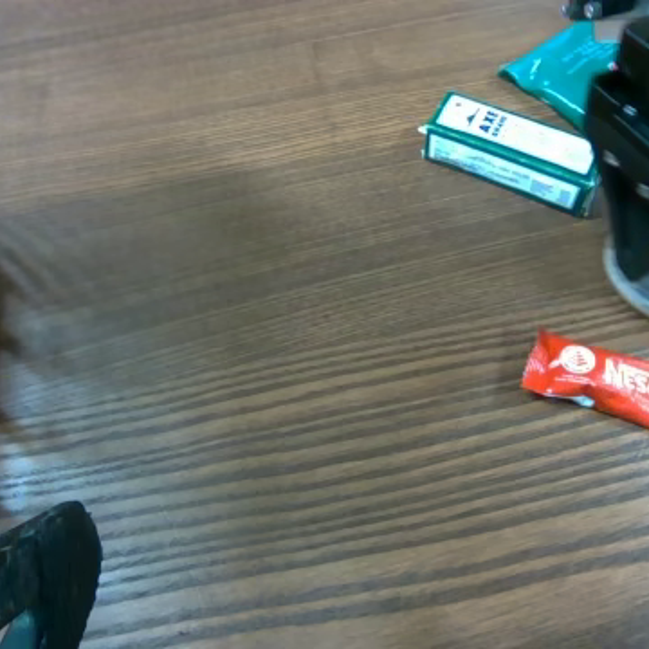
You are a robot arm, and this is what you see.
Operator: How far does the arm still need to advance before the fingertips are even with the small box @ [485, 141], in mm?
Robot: 242 mm
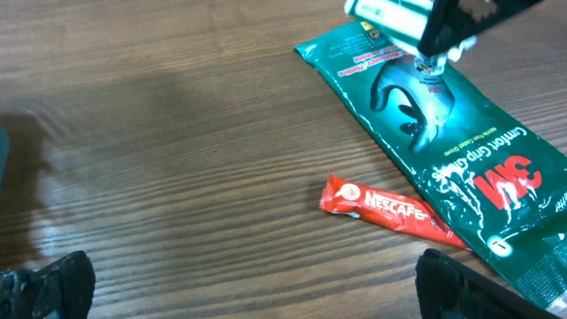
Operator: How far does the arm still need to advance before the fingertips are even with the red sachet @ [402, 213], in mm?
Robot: 130 mm
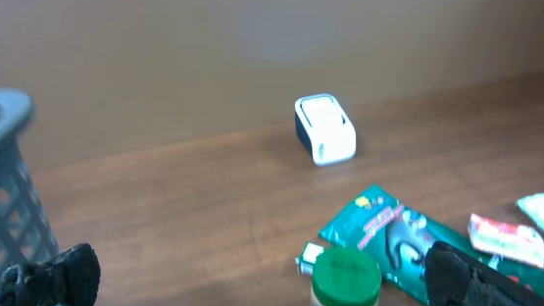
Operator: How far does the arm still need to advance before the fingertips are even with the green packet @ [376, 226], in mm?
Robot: 271 mm
